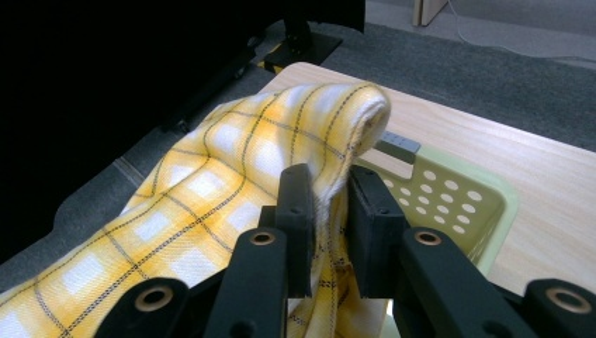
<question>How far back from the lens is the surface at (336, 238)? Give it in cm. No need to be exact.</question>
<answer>About 9 cm from the camera.</answer>
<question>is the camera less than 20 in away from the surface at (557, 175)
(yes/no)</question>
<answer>yes</answer>
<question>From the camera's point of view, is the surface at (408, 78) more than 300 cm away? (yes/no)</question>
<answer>no</answer>
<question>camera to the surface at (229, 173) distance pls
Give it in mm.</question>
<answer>143 mm, roughly.</answer>
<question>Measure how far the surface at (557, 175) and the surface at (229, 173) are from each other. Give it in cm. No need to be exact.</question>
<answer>Best guess: 28 cm.</answer>
